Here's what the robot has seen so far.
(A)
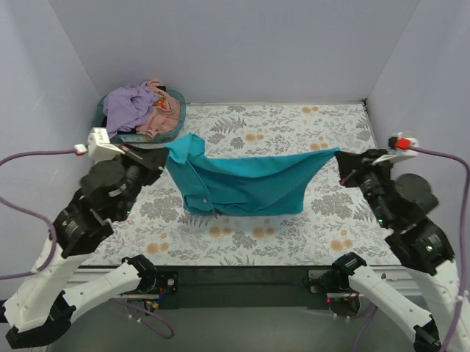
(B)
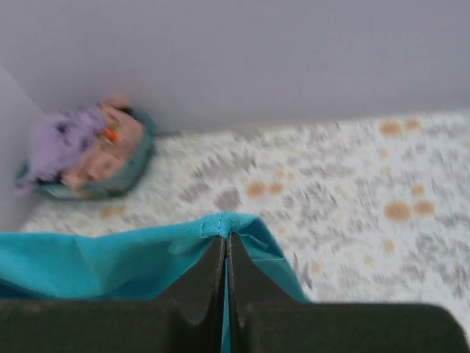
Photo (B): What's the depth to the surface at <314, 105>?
77 cm
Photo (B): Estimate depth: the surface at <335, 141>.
73 cm
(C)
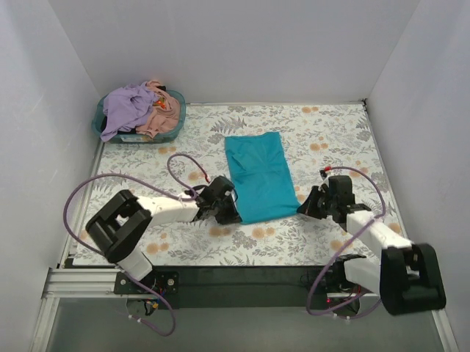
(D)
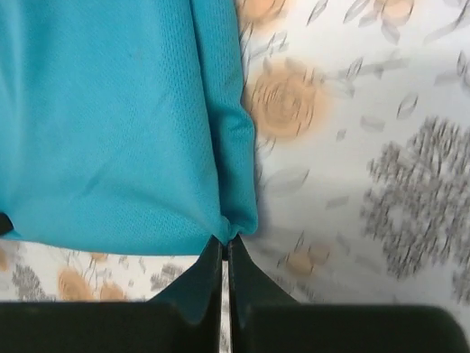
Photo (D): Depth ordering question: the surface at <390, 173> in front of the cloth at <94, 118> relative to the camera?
yes
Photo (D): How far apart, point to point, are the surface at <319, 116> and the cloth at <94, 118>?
11 cm
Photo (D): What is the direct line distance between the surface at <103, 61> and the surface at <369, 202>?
14 cm
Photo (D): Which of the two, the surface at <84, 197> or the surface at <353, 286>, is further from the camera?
the surface at <84, 197>
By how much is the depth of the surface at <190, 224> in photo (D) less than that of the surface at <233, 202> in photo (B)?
54 cm
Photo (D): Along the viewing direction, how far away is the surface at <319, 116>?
13 cm
